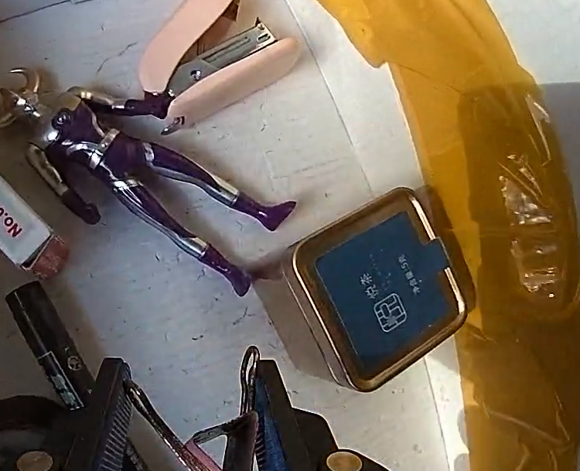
Depth of the black marker from the viewer? In inches, please.
=> 5.4 inches
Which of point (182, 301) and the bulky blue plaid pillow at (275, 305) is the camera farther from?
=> I don't see the bulky blue plaid pillow anywhere in the frame.
Let me check the distance from the blue-lidded tin at (382, 298) to point (23, 209). In inches, please.
=> 4.1 inches
Do you have the pink stapler in sight? Write 1 for yes and 0 for no.
=> 1
